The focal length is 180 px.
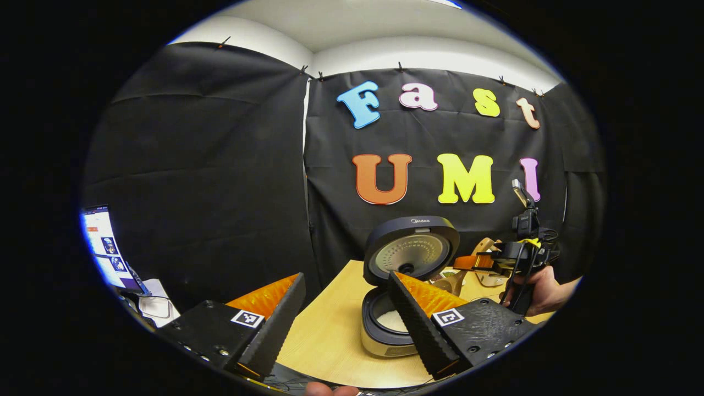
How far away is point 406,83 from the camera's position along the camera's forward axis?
781 millimetres

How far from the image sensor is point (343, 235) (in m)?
0.965

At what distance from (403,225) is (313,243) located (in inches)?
33.22

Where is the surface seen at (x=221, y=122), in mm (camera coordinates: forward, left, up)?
(526, 548, 373)

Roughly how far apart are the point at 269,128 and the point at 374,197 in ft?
2.237

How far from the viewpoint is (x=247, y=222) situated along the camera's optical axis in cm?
69.0

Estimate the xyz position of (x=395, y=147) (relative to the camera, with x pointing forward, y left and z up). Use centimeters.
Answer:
(86.2, -23.5, 31.4)

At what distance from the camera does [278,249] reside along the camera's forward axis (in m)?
0.827

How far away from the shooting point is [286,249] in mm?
878

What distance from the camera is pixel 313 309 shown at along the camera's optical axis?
0.478 metres

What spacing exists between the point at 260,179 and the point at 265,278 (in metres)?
0.569

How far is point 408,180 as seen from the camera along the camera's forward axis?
2.799ft

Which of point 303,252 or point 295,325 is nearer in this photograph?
point 295,325

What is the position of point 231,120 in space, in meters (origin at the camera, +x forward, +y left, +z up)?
(0.563, 0.524, 0.396)

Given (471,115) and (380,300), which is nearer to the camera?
(380,300)

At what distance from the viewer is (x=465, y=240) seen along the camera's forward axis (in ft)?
2.501

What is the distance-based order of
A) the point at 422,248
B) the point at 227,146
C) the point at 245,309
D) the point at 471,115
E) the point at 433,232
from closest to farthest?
the point at 245,309 → the point at 433,232 → the point at 422,248 → the point at 227,146 → the point at 471,115

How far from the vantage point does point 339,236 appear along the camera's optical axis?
973 mm

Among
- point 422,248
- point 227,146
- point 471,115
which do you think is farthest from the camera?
point 471,115

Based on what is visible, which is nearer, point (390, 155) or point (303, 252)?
point (390, 155)

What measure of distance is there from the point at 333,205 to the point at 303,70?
1.059m

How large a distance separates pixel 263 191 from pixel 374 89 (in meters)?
0.893

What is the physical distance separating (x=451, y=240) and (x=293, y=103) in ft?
3.494
